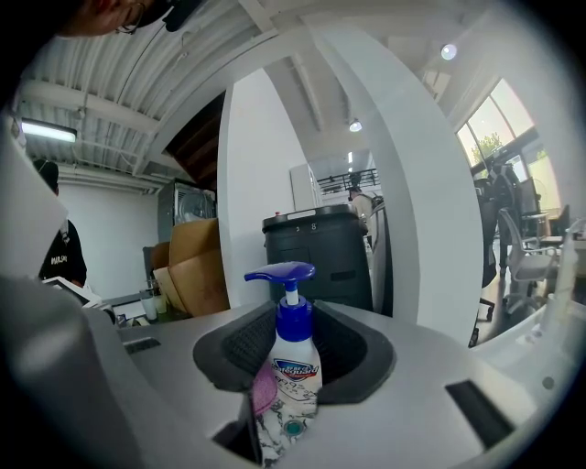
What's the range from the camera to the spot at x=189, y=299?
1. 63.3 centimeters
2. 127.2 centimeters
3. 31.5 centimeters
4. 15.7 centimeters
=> 1
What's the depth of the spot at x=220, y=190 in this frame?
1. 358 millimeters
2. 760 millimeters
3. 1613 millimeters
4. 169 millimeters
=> 2
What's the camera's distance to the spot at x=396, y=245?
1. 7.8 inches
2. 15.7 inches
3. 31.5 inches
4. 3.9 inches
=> 2
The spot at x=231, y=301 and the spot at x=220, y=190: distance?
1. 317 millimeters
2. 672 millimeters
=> 2
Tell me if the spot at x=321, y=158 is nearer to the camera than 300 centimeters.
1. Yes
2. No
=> 2
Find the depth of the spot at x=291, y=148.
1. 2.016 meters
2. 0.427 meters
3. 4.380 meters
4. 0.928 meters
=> 1
